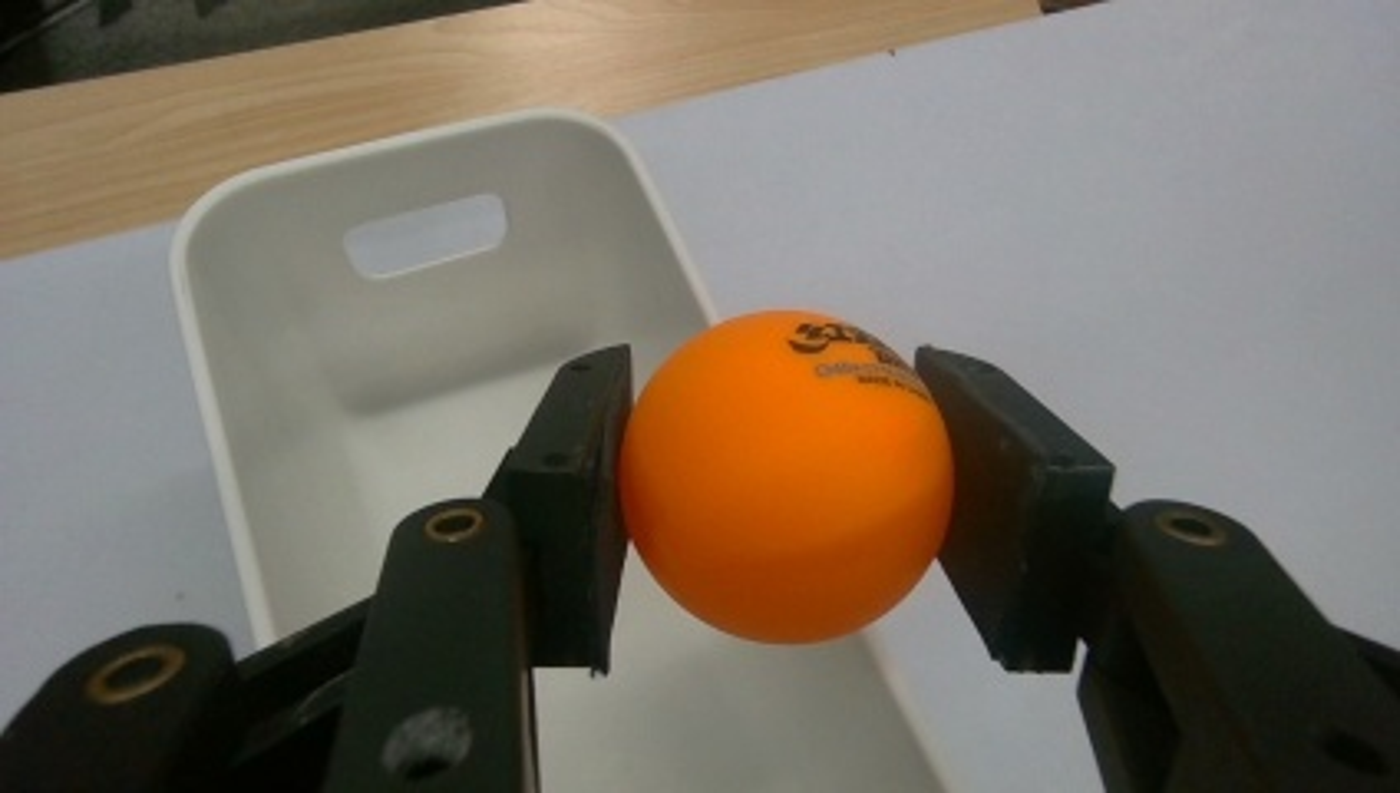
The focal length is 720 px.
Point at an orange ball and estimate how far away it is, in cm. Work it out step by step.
Position in the image: (784, 467)
Endpoints: (670, 360), (903, 593)
Apparent size = sqrt((903 - 670)^2 + (593 - 360)^2) = 330 px
Real size: about 4.0 cm
Distance from the camera = focal length * real size / apparent size = 720 * 4.0 / 330 = 8.7 cm
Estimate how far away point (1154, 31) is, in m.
0.373
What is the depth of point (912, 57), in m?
0.346
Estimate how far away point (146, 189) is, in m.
0.289
